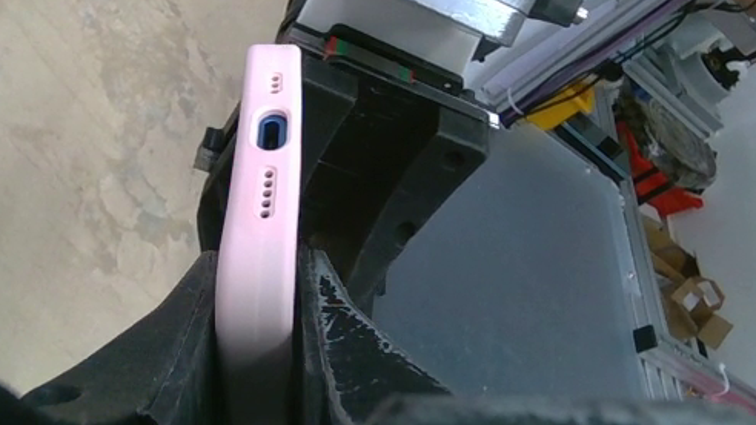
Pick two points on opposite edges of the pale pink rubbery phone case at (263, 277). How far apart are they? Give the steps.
Real size ≈ 1.2 cm
Edge pixels: (216, 276), (294, 279)
Apparent size = √((294 - 216)² + (279 - 276)²) = 78 px
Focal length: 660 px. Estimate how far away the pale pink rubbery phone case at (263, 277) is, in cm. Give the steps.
Depth = focal length · real size / apparent size = 660 · 1.2 / 78 = 10.2 cm
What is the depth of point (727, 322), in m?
2.63
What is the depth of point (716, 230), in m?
2.88
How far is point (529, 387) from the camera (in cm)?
64.5
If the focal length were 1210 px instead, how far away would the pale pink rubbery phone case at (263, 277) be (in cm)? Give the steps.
Depth = focal length · real size / apparent size = 1210 · 1.2 / 78 = 18.6 cm
